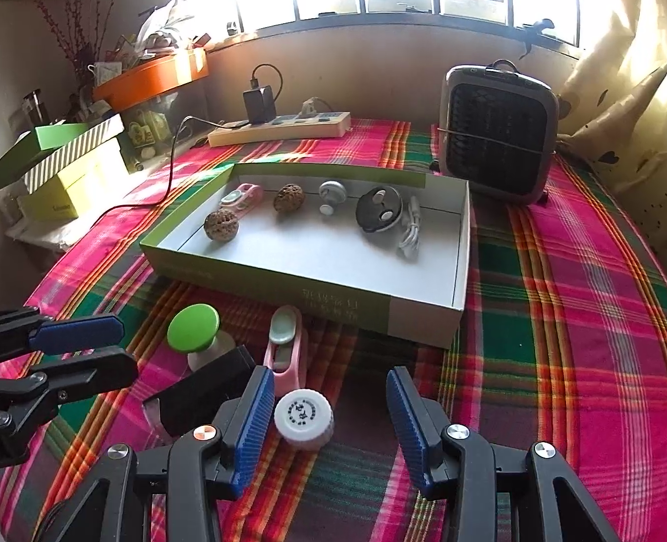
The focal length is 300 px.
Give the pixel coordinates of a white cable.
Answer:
(410,233)

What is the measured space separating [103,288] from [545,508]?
1.131 ft

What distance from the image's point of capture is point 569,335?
6.18 inches

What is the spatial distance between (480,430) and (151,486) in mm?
145

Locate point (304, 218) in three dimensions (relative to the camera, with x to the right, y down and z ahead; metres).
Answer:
(-0.026, -0.047, 0.271)

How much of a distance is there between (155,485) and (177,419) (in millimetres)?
73

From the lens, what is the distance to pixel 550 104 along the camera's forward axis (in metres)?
0.189

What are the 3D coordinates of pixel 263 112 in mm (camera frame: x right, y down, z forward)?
(-118, -277, 468)

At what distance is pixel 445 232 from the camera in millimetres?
239

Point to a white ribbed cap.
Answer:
(304,418)

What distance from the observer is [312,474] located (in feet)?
0.394

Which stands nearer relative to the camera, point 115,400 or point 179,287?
point 115,400

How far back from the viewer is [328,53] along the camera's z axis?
0.500 meters

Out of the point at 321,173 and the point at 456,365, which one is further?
the point at 321,173

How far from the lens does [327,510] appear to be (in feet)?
0.348

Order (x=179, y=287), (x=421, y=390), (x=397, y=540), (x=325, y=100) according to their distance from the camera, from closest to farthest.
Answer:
(x=397, y=540), (x=421, y=390), (x=179, y=287), (x=325, y=100)

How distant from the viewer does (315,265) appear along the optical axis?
22.5 cm

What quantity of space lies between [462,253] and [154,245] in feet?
0.796

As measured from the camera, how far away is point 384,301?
153 mm
